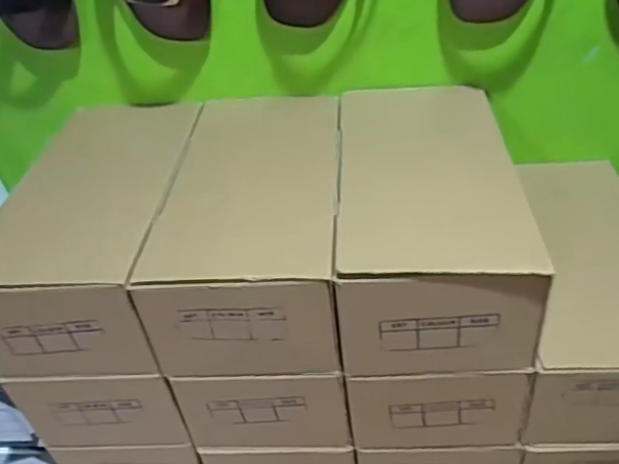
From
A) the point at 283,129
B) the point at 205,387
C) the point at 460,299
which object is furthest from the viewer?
the point at 283,129

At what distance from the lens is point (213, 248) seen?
0.42 meters

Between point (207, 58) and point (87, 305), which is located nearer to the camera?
point (87, 305)

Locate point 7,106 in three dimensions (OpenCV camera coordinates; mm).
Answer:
(-327, -135, 631)

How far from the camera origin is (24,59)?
59.3 cm

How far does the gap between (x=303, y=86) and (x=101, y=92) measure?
0.704 ft

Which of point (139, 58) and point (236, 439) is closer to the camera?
point (236, 439)

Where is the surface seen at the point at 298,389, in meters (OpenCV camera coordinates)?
(-0.008, 0.125, 0.461)

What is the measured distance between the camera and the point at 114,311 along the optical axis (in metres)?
0.41

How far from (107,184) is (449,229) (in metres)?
0.28

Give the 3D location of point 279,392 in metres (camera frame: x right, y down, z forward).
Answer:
(-0.024, 0.127, 0.462)

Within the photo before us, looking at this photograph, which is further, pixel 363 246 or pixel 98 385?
pixel 98 385

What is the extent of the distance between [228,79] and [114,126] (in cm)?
12.3

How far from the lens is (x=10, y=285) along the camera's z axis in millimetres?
401

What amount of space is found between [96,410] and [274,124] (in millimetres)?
295

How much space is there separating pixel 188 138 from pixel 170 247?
15.6cm

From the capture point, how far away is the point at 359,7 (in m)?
0.54

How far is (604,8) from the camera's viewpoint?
1.699 ft

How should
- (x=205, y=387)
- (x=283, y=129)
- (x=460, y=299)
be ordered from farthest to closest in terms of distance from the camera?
(x=283, y=129) → (x=205, y=387) → (x=460, y=299)

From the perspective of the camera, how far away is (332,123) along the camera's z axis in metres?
0.54

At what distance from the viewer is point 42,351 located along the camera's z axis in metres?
0.45

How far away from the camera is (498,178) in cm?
44.8

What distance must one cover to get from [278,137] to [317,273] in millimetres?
182
